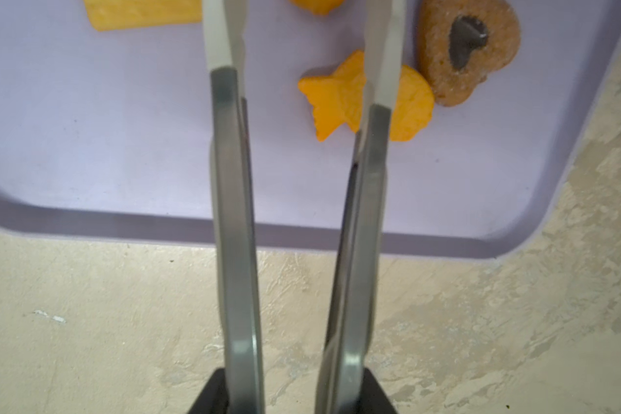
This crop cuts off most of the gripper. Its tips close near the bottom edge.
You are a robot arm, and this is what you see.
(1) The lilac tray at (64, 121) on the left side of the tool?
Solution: Yes.
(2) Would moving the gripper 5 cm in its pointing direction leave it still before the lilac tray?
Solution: Yes.
